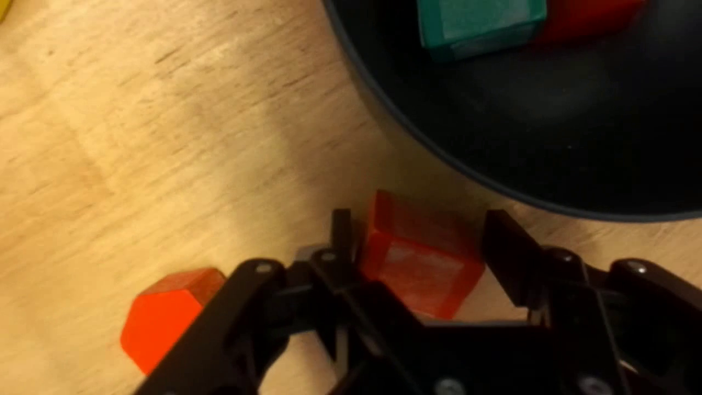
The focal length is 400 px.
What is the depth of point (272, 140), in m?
0.166
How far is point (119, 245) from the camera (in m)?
0.172
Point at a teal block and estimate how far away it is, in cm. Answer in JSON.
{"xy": [469, 28], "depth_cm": 12.8}
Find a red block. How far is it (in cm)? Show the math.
Pixel: (420, 257)
Opposite edges: (366, 240), (479, 277)
Apparent size = sqrt((479 - 366)^2 + (277 - 240)^2) = 119 px
Real size: about 4.3 cm
Distance = focal length * real size / apparent size = 400 * 4.3 / 119 = 14.5 cm
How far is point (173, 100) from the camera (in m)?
0.165
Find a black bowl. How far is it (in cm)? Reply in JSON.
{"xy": [564, 122], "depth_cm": 15.5}
